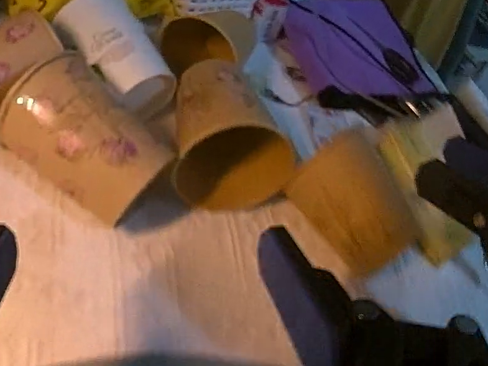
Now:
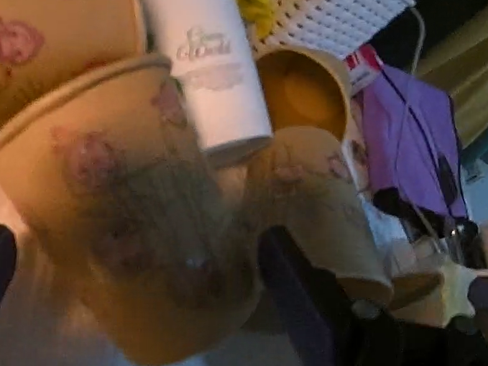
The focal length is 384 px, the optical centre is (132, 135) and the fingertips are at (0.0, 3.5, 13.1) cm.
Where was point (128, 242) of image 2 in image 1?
[72, 139]
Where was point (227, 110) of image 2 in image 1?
[131, 68]
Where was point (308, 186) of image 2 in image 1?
[201, 92]
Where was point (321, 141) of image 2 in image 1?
[210, 65]
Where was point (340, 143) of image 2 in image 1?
[235, 63]
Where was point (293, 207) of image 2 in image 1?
[193, 109]
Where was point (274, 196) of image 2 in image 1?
[183, 109]
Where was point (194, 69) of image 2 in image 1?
[102, 54]
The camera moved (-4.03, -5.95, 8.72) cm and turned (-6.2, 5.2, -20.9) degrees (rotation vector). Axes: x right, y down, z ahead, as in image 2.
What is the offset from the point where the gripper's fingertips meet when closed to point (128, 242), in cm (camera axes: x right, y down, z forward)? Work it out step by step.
Same point in image 1: (72, 139)
Lens distortion: small
Corrected for the turn = (72, 139) rotated by (6.2, -5.2, 20.9) degrees = (46, 69)
Shift in y = 69 - 242 = -173 px
Pixels from centre = 69 - 135 = -66 px
Depth = (focal length × move down - pixels from centre × move ahead) / shift = (384 × (-5.95) - (-66) × 8.72) / (-173) = (-2284.8 - (-575.52)) / (-173) = -1709.28 / (-173) = 9.9 cm
Right of the camera = (x - centre x) × depth / focal length = (128 - 132) × 9.9 / 384 = -0.1 cm
Down from the camera = (y - centre y) × depth / focal length = (242 - 135) × 9.9 / 384 = 2.8 cm
From the fingertips = (right, down, depth) - fingertips = (-0.1, 2.8, 9.9) - (0.0, 3.5, 13.1) = (-0.1, -0.7, -3.2) cm
Between the fingers? maybe
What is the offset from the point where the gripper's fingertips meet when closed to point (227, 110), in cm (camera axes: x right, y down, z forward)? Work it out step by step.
Same point in image 1: (131, 68)
Lens distortion: small
Corrected for the turn = (131, 68) rotated by (6.2, -5.2, 20.9) degrees = (129, 23)
Shift in x = 129 - 227 = -98 px
Pixels from centre = 129 - 132 = -3 px
Depth = (focal length × move right - pixels from centre × move ahead) / shift = (384 × (-4.03) - (-3) × 8.72) / (-98) = (-1547.52 - (-26.16)) / (-98) = -1521.36 / (-98) = 15.5 cm
Right of the camera = (x - centre x) × depth / focal length = (227 - 132) × 15.5 / 384 = 3.8 cm
Down from the camera = (y - centre y) × depth / focal length = (110 - 135) × 15.5 / 384 = -1.0 cm
From the fingertips = (right, down, depth) - fingertips = (3.8, -1.0, 15.5) - (0.0, 3.5, 13.1) = (3.8, -4.5, 2.4) cm
Between the fingers? no
